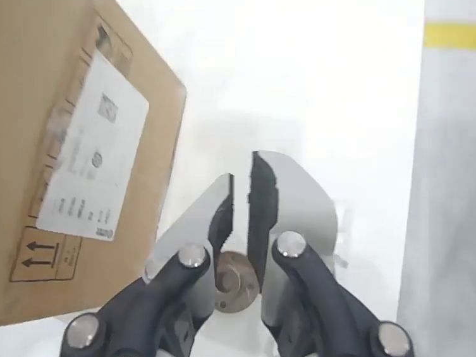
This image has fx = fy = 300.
How long is the white label seen at (x=85, y=194) in reality? Tell me briefly.
=> Taking its longest dimension, the white label seen at (x=85, y=194) measures about 0.130 m.
